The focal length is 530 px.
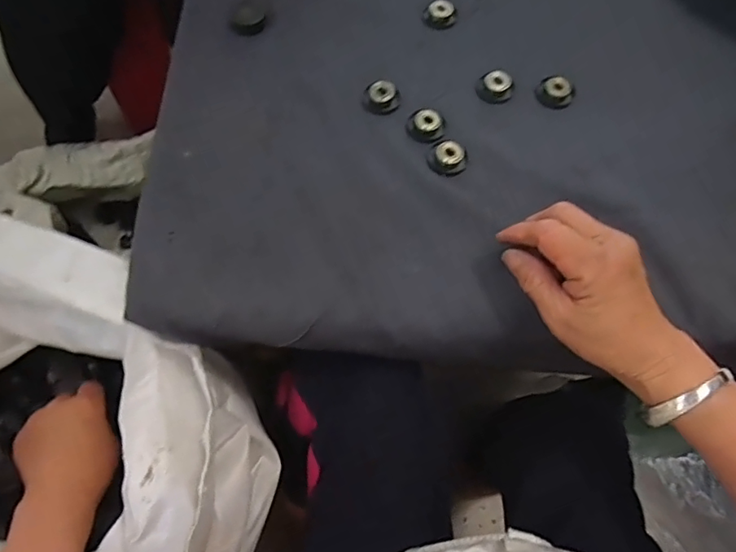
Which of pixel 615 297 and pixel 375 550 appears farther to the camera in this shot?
pixel 375 550

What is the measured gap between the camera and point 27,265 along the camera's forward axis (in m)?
0.42

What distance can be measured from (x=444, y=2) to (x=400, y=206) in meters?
0.24

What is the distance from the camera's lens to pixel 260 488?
1.572 ft

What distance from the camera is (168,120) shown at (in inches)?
17.43

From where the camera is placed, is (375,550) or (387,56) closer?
(375,550)

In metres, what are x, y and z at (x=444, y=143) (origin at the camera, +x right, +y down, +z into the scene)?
(0.063, -0.109, 0.439)

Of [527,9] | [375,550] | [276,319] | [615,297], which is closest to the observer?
[615,297]

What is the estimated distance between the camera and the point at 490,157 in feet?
1.48

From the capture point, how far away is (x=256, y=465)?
484 millimetres

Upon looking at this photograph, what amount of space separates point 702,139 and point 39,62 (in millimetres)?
802

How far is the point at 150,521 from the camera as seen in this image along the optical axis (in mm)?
349

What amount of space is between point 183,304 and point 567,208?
272 mm

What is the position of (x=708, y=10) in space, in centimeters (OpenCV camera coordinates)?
(33.9, -26.4, 54.6)

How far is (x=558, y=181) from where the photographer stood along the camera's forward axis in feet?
1.47

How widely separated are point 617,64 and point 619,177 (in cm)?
12.6

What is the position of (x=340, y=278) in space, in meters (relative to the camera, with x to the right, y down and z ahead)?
(-0.021, 0.002, 0.390)

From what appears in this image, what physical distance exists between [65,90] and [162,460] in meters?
0.65

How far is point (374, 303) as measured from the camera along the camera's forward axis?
38.5cm

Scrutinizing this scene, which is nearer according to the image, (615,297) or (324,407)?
(615,297)

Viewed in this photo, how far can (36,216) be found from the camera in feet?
2.18

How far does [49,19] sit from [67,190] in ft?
0.75

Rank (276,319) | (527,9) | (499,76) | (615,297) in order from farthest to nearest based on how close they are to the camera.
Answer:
(527,9), (499,76), (276,319), (615,297)
